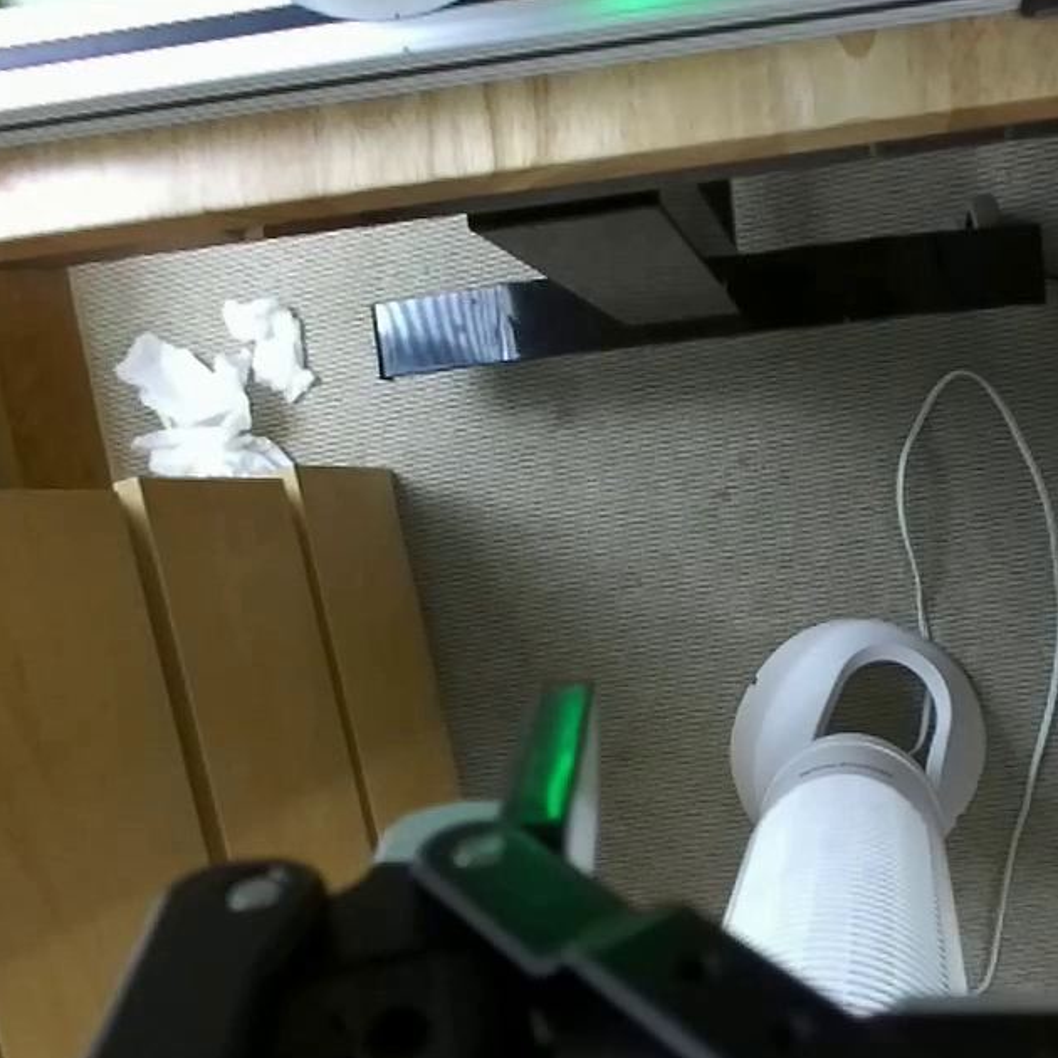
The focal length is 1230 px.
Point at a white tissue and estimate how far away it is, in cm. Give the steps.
Pixel: (259, 319)
Edge pixels: (249, 301), (303, 395)
Apparent span = sqrt((303 - 249)**2 + (395 - 301)**2) = 108 px
True span ~ 11.5 cm
Depth = focal length * true span / apparent span = 1230 * 11.5 / 108 = 131.0 cm
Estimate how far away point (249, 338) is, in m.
1.31
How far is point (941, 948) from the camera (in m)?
0.60
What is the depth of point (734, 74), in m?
0.46
